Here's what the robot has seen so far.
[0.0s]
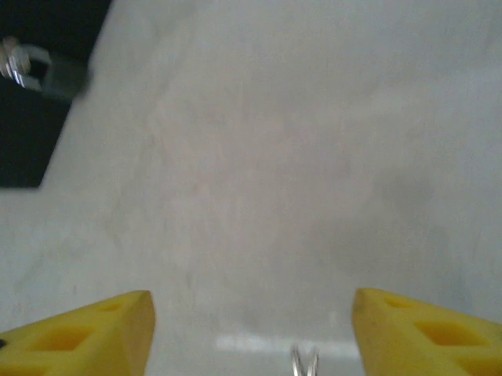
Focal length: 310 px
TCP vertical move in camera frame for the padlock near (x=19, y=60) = up
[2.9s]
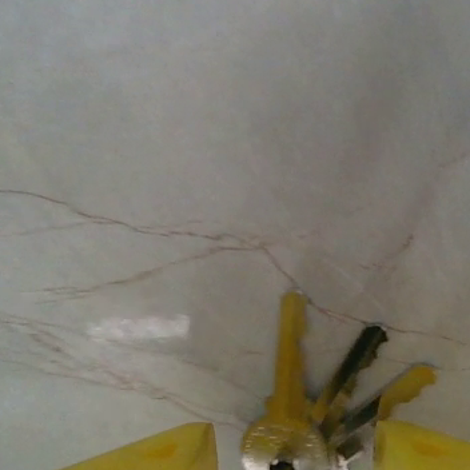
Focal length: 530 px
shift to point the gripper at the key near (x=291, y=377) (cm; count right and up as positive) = (0, 1)
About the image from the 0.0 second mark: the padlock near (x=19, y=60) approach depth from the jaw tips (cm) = 16
